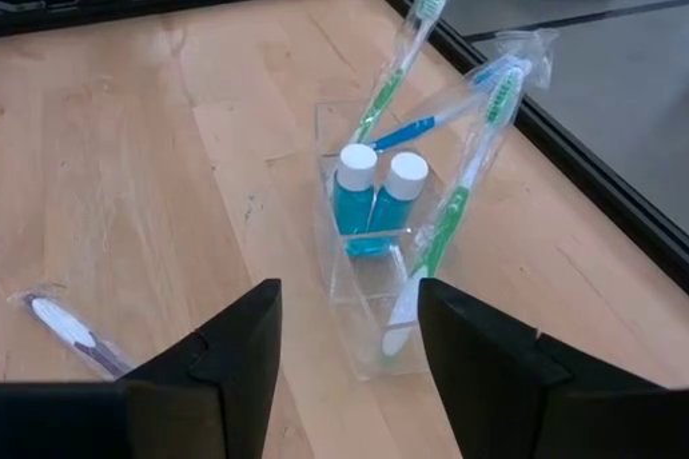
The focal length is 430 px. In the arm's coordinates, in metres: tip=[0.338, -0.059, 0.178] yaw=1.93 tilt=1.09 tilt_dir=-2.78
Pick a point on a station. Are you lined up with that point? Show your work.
Station: at (379, 239)
Where the gripper would land if it went straight down: below the image
Offset right in the image: about 0.037 m
Offset up in the image: about 0.125 m
Image right, in the arm's axes = (cos(yaw), sin(yaw)) = (cos(1.93), sin(1.93)) = (-0.352, 0.936)
Image up, in the arm's axes = (-sin(yaw), cos(yaw)) = (-0.936, -0.352)
Move = offset right * image right + offset up * image up = 0.037 * (-0.352, 0.936) + 0.125 * (-0.936, -0.352) = (-0.130, -0.009) m
Target = tip + move = (0.338, -0.059) + (-0.130, -0.009) = (0.208, -0.068) m
Length of the move = sqrt((-0.130)^2 + (-0.009)^2) = 0.130 m
Lined up (within 0.02 m)? 0.130 >= 0.02, so no
